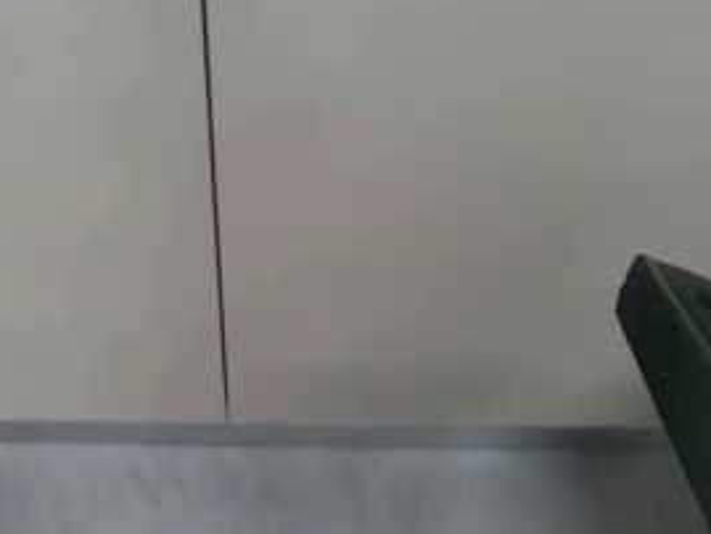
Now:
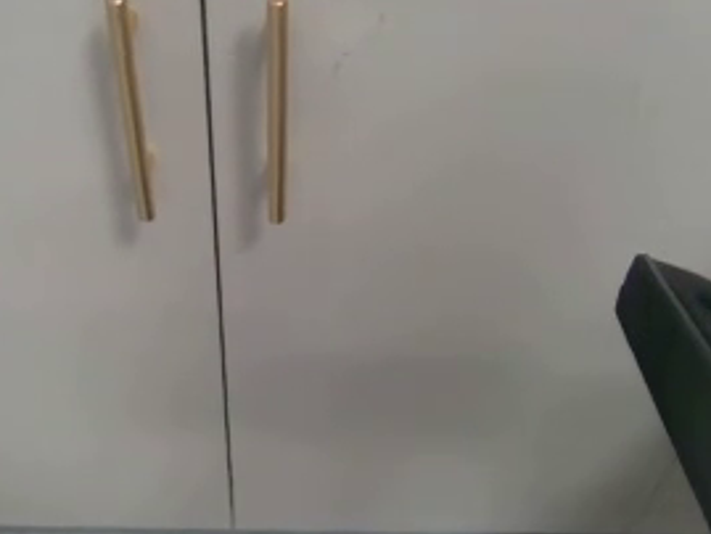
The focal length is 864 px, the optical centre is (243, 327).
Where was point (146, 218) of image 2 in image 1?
out of view
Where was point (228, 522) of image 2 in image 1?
[222, 417]
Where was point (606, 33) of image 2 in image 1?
out of view
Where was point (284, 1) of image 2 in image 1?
out of view
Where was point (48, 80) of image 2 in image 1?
out of view
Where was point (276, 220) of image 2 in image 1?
out of view
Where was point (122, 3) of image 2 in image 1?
out of view
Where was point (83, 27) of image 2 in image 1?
out of view
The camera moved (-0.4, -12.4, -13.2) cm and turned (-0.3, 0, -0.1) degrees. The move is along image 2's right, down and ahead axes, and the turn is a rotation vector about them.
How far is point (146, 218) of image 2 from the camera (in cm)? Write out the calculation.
Same point in image 1: out of view, so can't triangulate
Estimated depth ≈ 54.9 cm
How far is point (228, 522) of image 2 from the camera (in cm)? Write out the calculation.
Same point in image 1: (222, 417)
Lens distortion: small
With the camera's turn undone = (222, 417) rotated by (0.3, 0, 0.1) degrees = (222, 412)
Shift in y = 412 − 522 = -110 px
Pixels from centre = 412 − 327 = 85 px
Depth = (focal length × move down − pixels from centre × move ahead) ÷ shift = (864 × (-12.4) − 85 × (-13.2)) ÷ (-110) = (-10713.6 − (-1122)) ÷ (-110) = -9591.6 ÷ (-110) = 87.2 cm
